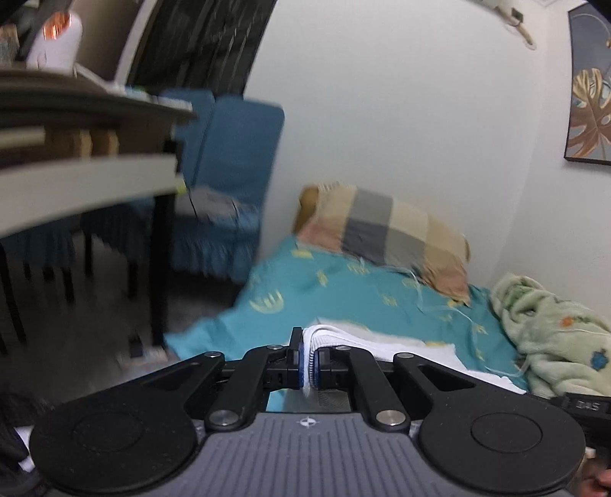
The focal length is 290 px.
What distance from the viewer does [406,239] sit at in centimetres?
109.4

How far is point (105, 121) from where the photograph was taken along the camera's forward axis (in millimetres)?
439

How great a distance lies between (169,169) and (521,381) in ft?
3.424

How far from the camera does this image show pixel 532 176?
1.131m

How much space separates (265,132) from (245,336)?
1.082 metres

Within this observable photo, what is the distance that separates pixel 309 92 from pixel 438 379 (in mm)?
1425

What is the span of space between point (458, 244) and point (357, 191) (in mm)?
520

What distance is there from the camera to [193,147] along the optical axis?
1.214 meters

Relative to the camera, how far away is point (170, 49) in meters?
1.205

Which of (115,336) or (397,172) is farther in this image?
(397,172)

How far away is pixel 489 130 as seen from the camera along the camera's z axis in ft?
3.734

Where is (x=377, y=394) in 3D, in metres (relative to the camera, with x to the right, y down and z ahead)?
(0.019, 0.035, 0.071)

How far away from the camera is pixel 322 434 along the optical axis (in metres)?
0.056

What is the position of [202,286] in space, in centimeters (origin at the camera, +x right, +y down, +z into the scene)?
(-50.6, 8.8, 130.9)

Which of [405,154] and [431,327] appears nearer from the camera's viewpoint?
[431,327]

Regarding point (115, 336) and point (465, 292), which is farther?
point (465, 292)

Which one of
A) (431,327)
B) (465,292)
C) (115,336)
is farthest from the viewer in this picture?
(465,292)

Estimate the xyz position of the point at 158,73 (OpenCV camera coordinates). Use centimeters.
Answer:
(-91.2, -118.3, 126.3)

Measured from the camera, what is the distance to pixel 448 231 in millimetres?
1173

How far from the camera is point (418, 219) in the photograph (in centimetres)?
115.0

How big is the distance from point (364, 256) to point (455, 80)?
41.57 inches

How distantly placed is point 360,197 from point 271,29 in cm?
102.5

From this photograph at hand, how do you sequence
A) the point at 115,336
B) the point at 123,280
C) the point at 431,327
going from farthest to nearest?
the point at 123,280 > the point at 115,336 > the point at 431,327
